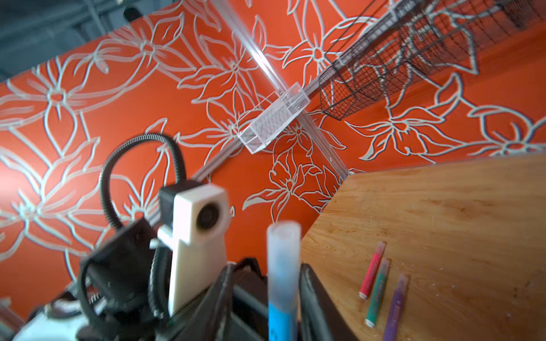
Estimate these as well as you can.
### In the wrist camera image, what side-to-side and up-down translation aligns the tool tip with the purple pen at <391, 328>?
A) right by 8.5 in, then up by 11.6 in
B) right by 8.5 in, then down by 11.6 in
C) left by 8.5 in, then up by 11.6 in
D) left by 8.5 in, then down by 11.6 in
B) right by 8.5 in, then down by 11.6 in

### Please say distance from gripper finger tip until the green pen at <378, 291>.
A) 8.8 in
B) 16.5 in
B) 16.5 in

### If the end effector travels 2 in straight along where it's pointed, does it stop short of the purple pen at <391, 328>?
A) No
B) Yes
B) Yes

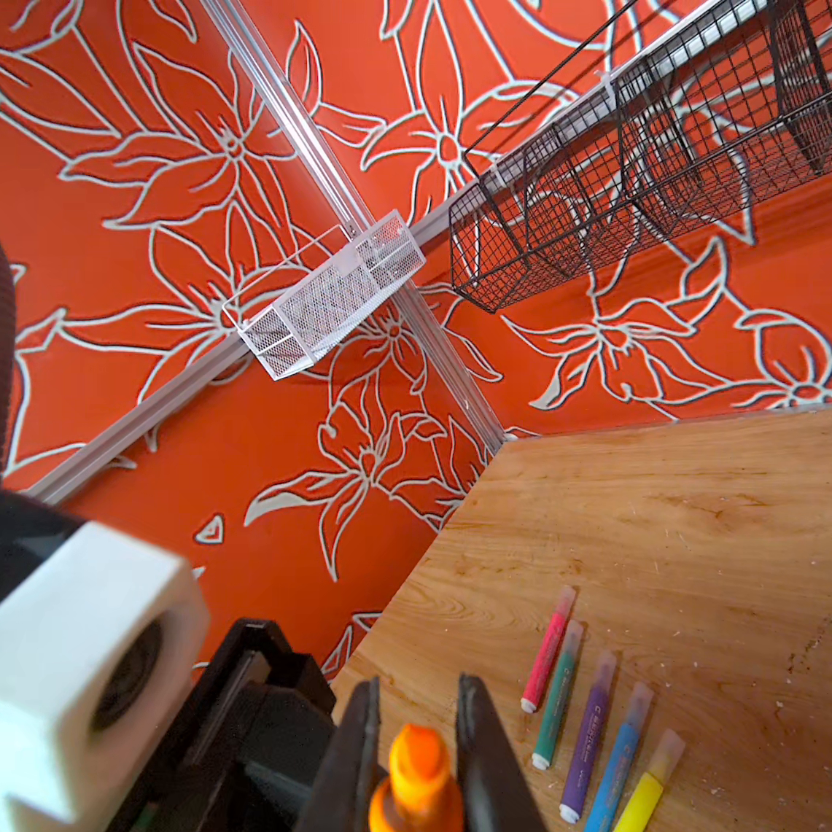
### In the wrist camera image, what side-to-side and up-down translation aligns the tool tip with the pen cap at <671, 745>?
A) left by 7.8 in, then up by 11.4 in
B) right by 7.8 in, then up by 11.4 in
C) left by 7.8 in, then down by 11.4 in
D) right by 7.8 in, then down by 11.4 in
D) right by 7.8 in, then down by 11.4 in

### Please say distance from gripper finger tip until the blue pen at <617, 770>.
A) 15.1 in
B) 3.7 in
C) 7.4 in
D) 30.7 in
A) 15.1 in

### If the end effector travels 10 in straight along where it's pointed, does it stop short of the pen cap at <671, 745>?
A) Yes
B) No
B) No

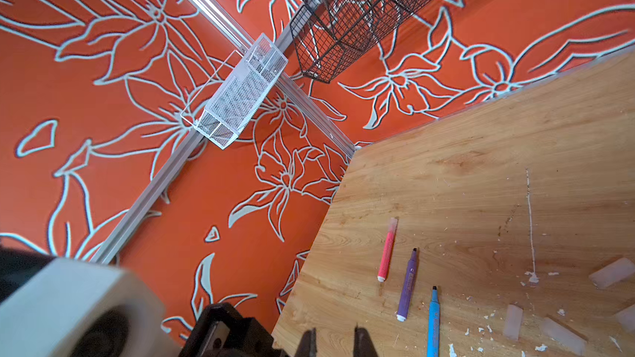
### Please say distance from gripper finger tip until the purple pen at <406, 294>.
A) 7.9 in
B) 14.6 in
B) 14.6 in

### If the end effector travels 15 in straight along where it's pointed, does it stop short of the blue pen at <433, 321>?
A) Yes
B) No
B) No

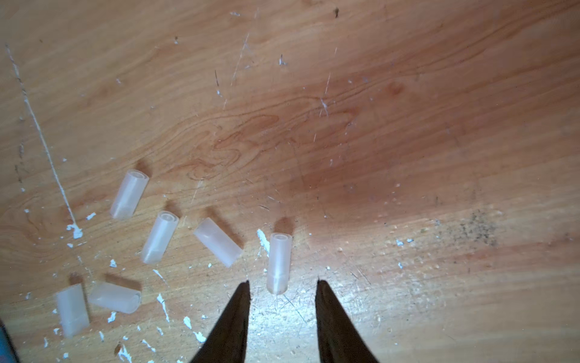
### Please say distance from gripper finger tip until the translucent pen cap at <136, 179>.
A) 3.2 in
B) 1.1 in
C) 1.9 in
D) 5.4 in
D) 5.4 in

